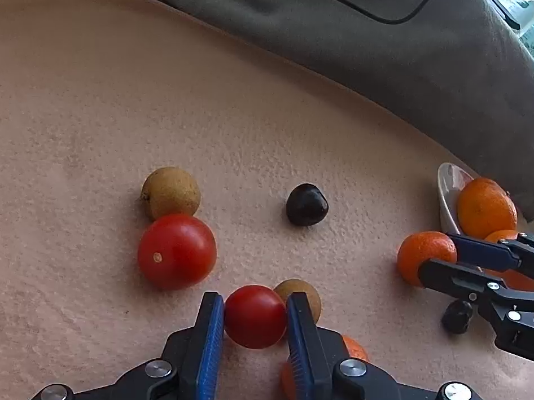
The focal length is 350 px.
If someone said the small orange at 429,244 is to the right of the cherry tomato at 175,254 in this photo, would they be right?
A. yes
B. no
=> A. yes
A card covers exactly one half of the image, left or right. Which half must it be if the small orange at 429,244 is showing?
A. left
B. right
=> A. left
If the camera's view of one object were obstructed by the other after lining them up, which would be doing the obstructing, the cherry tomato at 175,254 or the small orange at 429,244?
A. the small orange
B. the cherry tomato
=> B. the cherry tomato
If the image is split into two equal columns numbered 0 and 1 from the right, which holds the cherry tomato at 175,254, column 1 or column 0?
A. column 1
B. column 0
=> A. column 1
